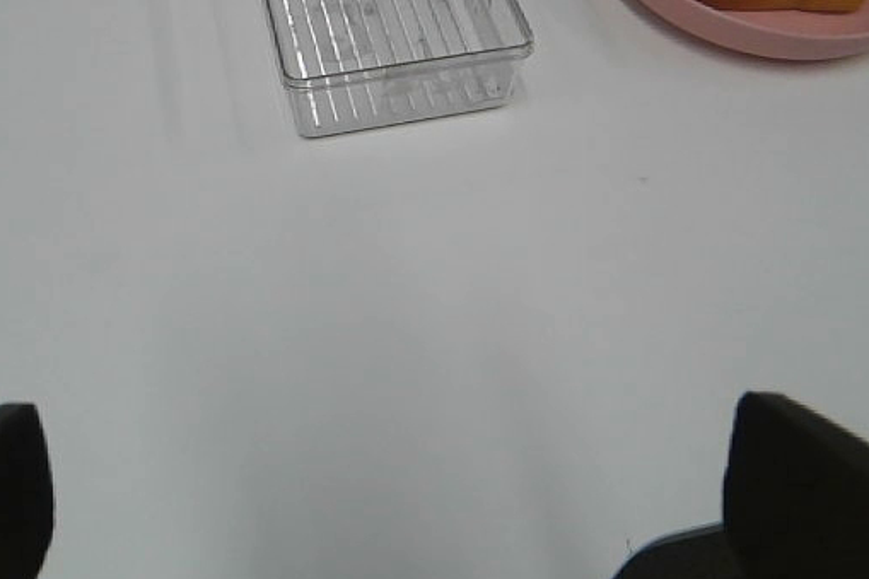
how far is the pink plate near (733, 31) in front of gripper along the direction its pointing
39.4 centimeters
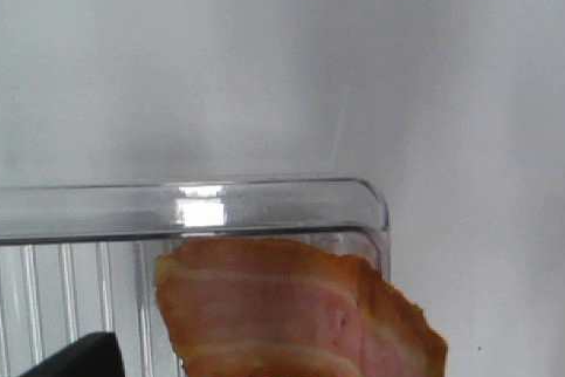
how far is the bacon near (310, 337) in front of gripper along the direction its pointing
5.9 centimeters
